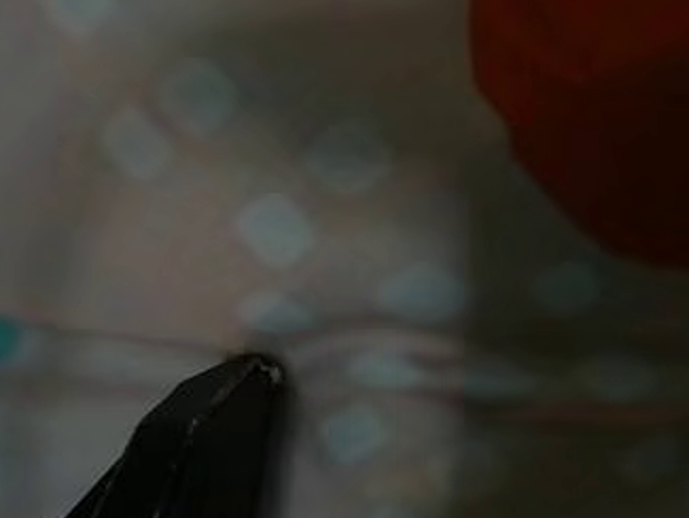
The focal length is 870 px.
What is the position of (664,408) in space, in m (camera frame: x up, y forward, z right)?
(-0.018, 0.099, 0.038)

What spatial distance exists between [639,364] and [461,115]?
0.04 m

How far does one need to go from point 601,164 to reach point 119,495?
0.192 ft

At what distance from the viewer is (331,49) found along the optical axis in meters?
0.09

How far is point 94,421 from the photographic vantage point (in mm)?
110

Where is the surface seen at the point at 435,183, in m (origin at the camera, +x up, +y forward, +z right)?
(0.009, 0.100, 0.011)

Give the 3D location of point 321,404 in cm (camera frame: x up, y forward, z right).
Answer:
(-1.8, 10.6, -0.3)

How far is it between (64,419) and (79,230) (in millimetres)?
24

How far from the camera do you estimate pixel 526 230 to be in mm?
97

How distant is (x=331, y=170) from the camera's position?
10.5 centimetres

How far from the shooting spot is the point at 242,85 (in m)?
0.10

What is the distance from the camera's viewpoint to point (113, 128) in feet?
0.32

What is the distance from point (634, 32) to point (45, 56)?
61mm

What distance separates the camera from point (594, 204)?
0.10 meters

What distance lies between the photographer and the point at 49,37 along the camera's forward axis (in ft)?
0.32

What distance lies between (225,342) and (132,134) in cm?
2.5

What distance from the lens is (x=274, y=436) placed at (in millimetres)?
107

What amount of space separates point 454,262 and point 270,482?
3.6 cm
